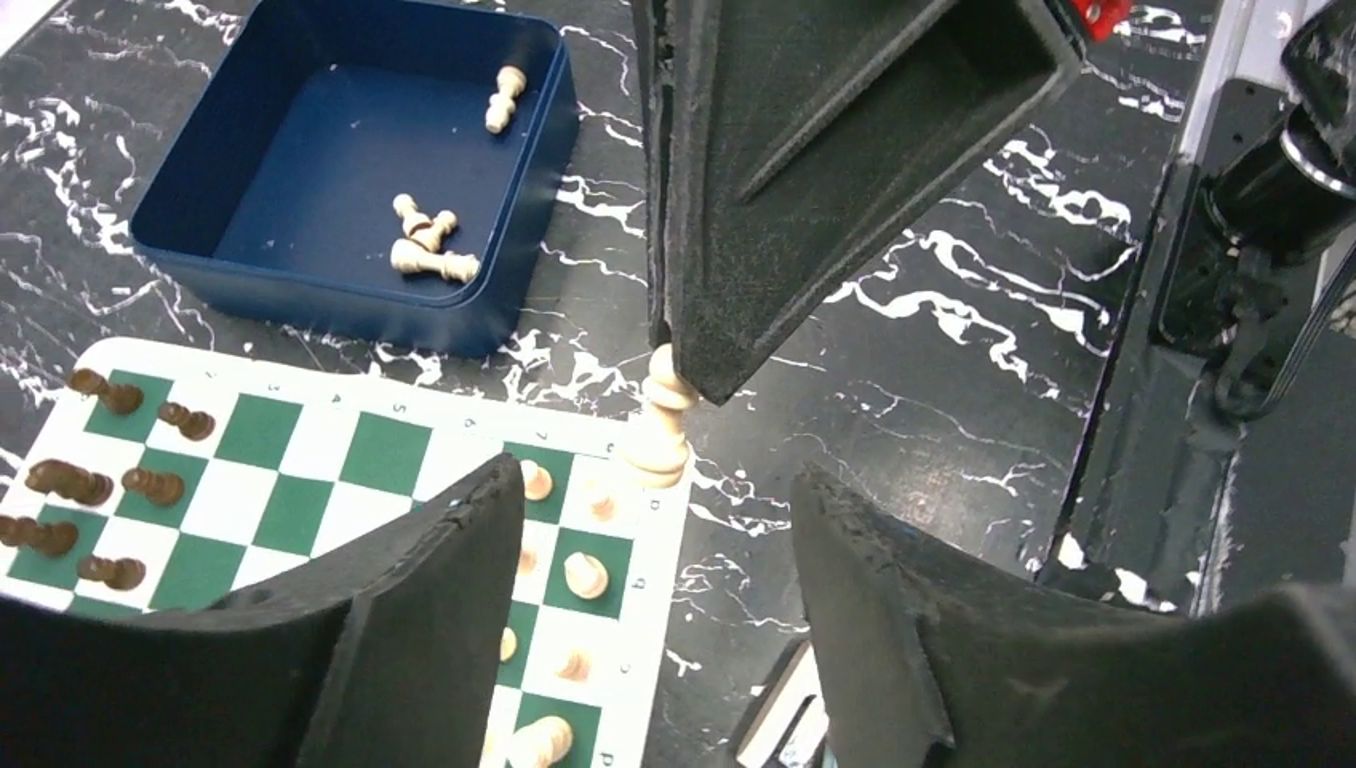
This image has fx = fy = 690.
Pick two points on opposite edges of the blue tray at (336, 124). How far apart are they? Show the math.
Actual size ≈ 19.5 cm
Edge pixels: (183, 130), (553, 197)
Size in pixels = sqrt((553 - 183)^2 + (197 - 130)^2) = 376 px
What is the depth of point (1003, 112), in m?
0.112
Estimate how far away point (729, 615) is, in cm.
31.6
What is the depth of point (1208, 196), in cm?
38.0
